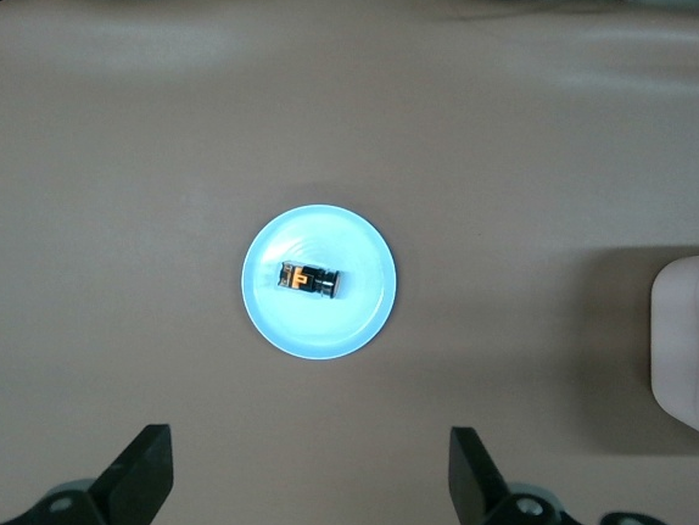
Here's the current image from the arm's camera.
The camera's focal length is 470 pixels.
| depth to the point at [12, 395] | 22.9 in. |
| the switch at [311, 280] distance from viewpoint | 21.4 in. |
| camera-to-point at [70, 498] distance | 4.1 in. |
